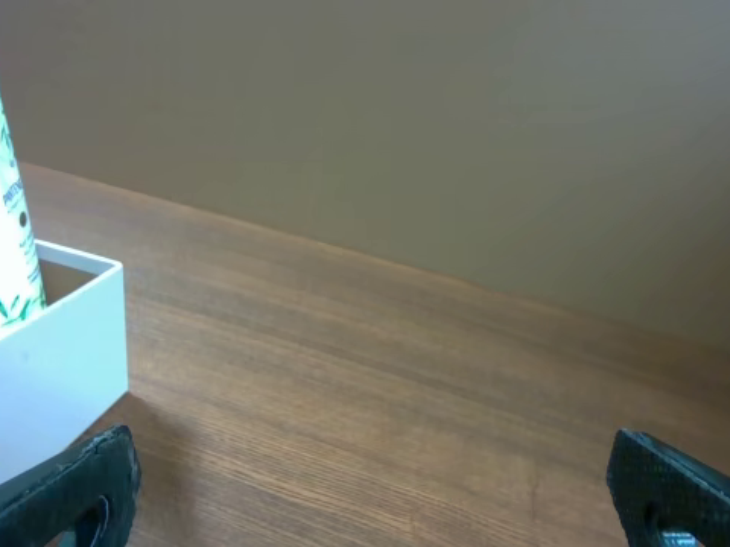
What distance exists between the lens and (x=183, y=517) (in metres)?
0.28

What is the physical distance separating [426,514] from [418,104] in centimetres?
42.6

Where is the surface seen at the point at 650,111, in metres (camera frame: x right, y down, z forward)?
(0.300, -0.170, 0.501)

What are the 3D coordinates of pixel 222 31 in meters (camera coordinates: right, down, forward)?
(-0.165, -0.283, 0.579)

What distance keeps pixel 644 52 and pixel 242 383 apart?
0.49 metres

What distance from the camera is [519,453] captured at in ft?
1.21

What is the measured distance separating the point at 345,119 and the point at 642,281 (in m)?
0.41

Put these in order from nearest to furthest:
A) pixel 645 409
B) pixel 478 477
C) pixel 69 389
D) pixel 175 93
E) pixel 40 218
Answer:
pixel 69 389 → pixel 478 477 → pixel 645 409 → pixel 40 218 → pixel 175 93

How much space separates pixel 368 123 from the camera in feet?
1.91

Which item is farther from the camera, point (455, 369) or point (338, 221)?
point (338, 221)

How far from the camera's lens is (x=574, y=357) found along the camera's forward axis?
0.51m

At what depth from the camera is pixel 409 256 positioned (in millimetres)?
638

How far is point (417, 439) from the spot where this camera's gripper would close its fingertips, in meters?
0.29

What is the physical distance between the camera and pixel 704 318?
576 millimetres

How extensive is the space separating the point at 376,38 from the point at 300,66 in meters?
0.10

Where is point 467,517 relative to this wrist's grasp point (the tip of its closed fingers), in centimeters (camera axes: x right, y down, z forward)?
(6.2, 12.1, 21.7)

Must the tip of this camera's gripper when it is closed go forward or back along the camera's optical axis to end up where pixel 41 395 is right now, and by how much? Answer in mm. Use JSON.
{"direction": "forward", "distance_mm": 174}

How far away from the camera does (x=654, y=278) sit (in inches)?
22.51

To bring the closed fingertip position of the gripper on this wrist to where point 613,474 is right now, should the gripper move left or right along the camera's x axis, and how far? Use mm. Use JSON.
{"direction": "right", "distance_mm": 45}

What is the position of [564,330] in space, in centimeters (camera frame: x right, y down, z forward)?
(23.1, 6.6, 55.8)

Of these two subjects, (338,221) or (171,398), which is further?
(338,221)

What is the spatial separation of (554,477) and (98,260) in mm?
344

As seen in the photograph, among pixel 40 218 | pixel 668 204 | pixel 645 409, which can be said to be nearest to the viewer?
pixel 645 409

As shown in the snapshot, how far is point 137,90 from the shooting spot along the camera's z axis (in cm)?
63.6

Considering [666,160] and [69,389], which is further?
[666,160]

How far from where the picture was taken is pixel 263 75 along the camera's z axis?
0.59m

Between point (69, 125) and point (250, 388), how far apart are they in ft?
1.71
